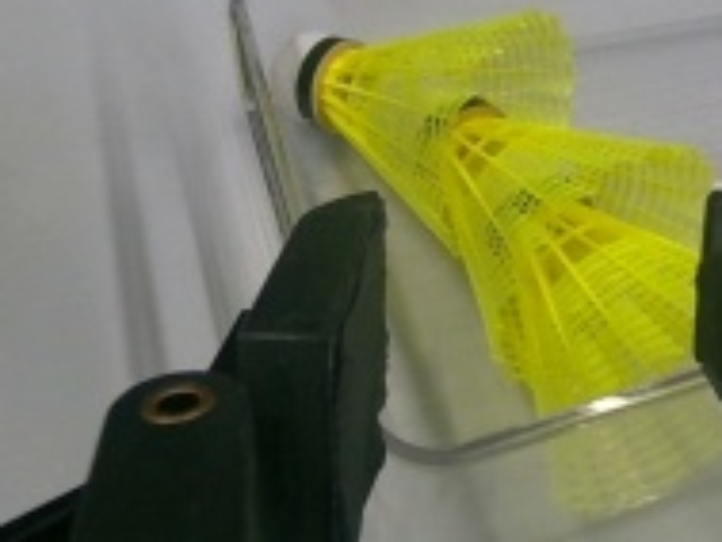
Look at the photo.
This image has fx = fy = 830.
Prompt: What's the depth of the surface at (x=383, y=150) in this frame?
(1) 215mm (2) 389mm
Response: 1

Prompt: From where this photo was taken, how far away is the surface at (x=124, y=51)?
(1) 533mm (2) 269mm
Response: 2

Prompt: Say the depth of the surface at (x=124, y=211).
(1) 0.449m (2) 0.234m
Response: 2

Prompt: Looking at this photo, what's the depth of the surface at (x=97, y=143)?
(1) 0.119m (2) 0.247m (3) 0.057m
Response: 2

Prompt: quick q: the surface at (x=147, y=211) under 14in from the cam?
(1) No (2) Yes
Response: 2

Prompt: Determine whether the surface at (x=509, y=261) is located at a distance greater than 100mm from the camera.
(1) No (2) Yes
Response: 2

